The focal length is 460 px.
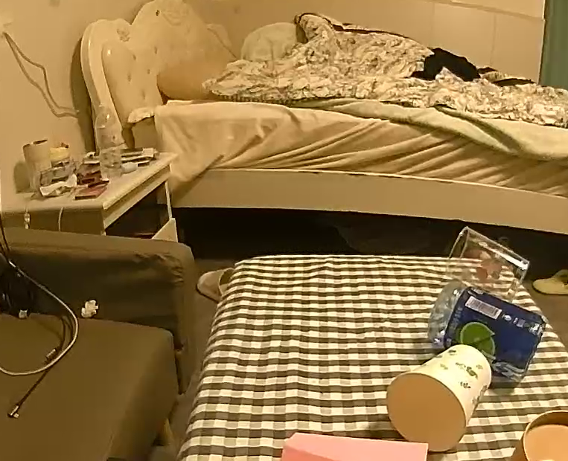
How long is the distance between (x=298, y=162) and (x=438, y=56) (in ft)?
3.221

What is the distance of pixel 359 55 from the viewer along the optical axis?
193.2 cm

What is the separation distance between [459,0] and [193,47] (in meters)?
1.631

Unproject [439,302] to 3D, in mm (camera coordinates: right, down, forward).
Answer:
(152, 67, 427)

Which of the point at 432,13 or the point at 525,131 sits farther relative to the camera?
the point at 432,13

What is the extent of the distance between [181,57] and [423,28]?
4.974ft

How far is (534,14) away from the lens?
243.1 cm

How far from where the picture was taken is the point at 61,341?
80.3 cm

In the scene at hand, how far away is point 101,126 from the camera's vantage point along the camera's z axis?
1485mm

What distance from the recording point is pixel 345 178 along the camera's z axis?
1.490 metres

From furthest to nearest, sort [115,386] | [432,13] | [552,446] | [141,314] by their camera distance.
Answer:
[432,13] > [141,314] > [115,386] > [552,446]

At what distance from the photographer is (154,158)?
1397mm

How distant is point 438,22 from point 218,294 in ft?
7.270

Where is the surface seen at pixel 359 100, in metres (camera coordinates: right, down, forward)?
(0.244, -0.447, 1.499)

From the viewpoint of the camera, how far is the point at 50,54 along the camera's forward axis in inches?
51.06

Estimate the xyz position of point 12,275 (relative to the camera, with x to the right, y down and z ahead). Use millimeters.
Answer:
(-609, 67, 897)

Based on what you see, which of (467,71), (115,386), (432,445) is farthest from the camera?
(467,71)

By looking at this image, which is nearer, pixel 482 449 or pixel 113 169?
pixel 482 449

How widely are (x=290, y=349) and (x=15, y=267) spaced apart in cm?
75.0

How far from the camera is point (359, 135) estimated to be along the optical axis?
1459 mm

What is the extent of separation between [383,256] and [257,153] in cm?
96.6

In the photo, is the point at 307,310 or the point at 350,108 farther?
the point at 350,108

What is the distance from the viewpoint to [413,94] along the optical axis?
1520 mm
